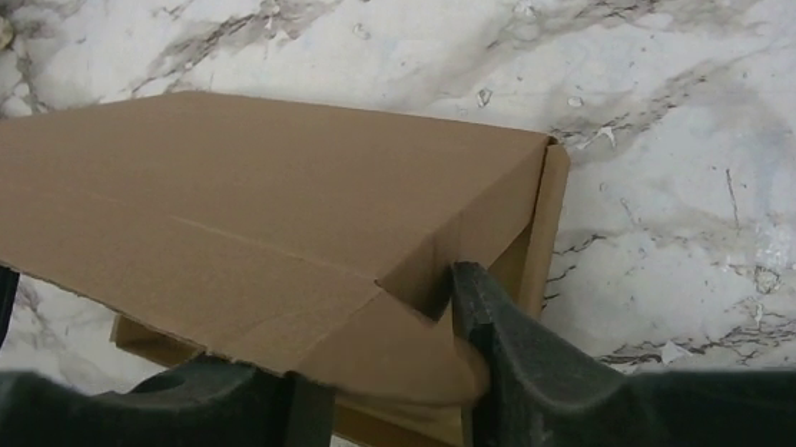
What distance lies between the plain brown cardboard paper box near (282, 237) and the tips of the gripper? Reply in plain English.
My estimate: 0.037 meters.
